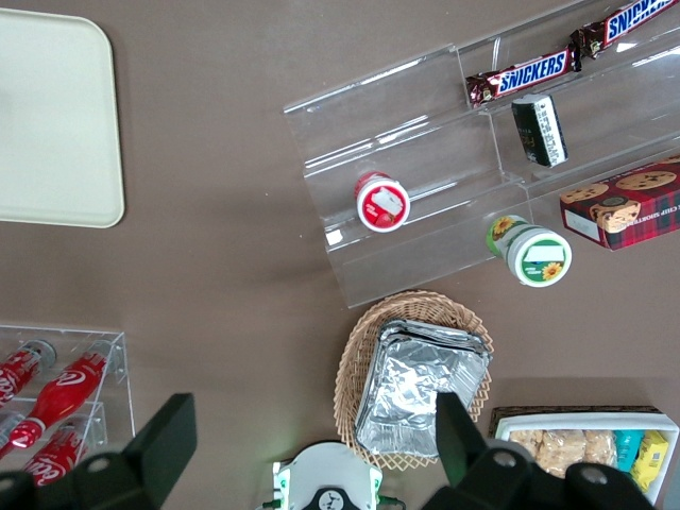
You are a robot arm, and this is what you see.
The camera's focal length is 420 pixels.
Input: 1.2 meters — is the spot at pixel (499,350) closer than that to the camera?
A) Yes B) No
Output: A
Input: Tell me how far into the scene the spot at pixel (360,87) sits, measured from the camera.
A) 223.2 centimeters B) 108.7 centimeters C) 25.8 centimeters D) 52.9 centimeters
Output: D
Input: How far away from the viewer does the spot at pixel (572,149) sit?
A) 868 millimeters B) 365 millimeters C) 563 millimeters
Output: C
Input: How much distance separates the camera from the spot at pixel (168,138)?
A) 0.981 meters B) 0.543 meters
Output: B
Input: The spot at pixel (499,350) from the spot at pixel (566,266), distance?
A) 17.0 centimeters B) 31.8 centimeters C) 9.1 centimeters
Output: B
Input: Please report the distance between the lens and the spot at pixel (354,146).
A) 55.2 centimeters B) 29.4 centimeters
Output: A
